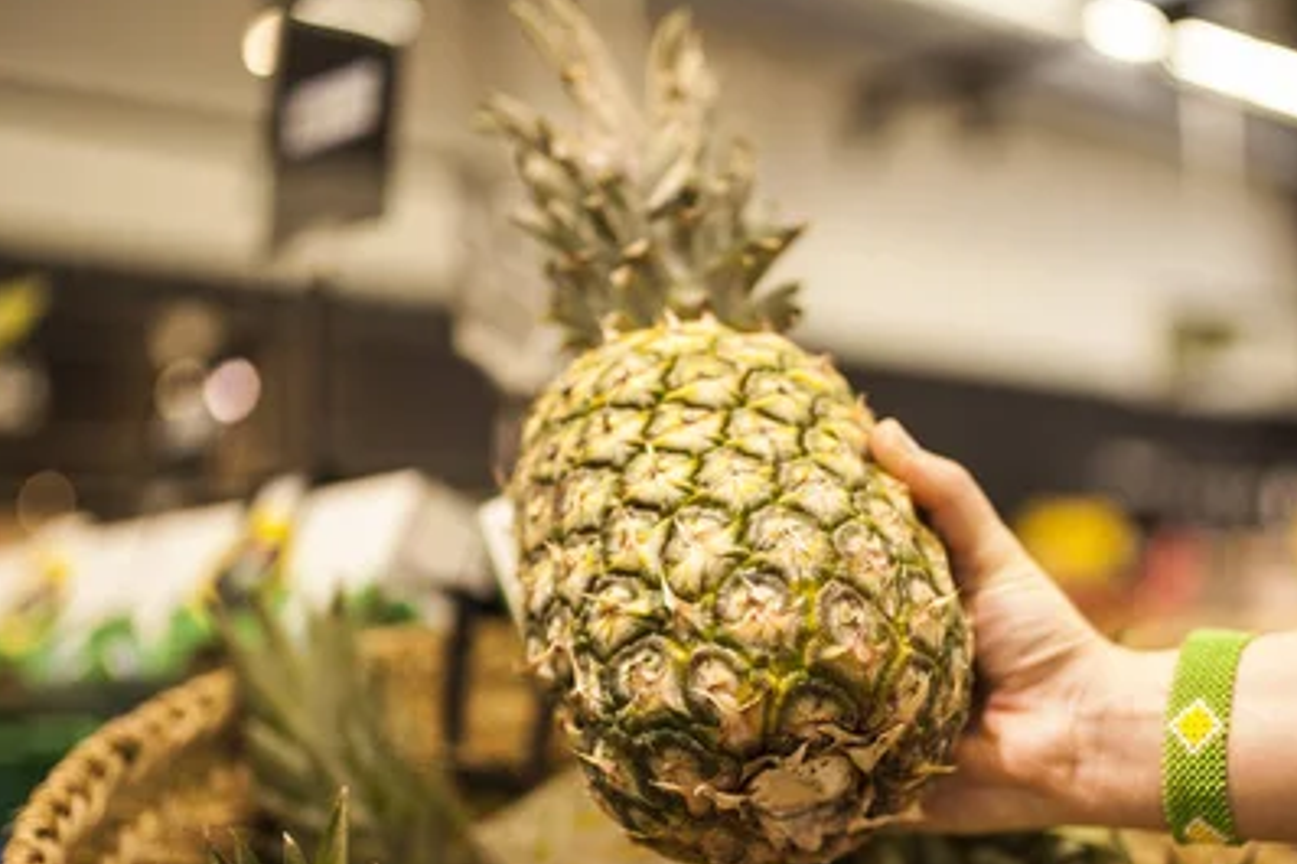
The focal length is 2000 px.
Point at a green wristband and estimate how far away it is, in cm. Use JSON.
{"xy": [1200, 738], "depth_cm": 60.1}
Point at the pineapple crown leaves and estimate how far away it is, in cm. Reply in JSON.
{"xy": [640, 190], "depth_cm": 66.3}
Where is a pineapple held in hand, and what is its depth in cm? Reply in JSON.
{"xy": [708, 500], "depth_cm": 55.4}
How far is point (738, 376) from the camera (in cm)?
59.0
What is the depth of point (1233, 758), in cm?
59.7
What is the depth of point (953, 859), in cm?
67.8
